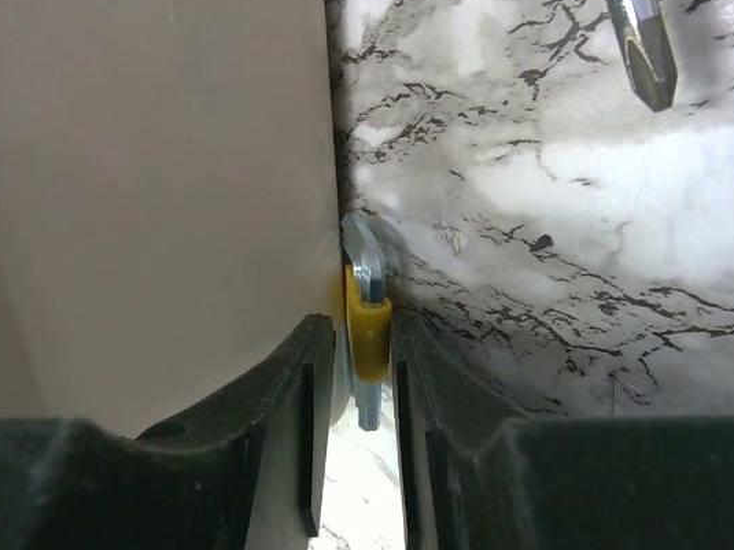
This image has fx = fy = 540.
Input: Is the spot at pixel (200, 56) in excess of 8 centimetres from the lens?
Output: yes
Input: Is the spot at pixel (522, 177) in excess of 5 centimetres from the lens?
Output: yes
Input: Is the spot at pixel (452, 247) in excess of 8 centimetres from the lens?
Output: yes
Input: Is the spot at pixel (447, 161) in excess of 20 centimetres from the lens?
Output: no
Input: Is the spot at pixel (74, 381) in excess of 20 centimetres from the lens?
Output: no
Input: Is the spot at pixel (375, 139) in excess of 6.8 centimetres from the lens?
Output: yes
